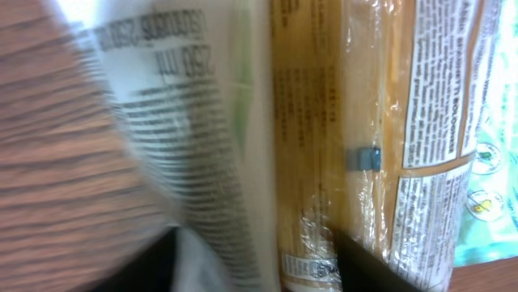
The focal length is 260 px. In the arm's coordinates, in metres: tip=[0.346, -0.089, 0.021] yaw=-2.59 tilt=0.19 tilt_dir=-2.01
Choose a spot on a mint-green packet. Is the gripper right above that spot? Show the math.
Mint-green packet: pixel (488, 235)
Where the gripper would land: (246, 199)
Offset right in the picture ≈ 0.134 m
Offset up in the picture ≈ -0.031 m
Picture right, in the arm's axes = (cos(yaw), sin(yaw)) = (cos(-2.59), sin(-2.59)) = (-0.852, -0.524)
Picture up, in the arm's axes = (-sin(yaw), cos(yaw)) = (0.524, -0.852)
Move = offset right · picture right + offset up · picture up = 0.134 · (-0.852, -0.524) + (-0.031) · (0.524, -0.852) = (-0.130, -0.044) m
New position = tip + move = (0.346, -0.089) + (-0.130, -0.044) = (0.216, -0.133) m
Distance to move = √((-0.130)² + (-0.044)²) = 0.137 m
Lined up (within 0.02 m)? 0.137 ≥ 0.02, so no
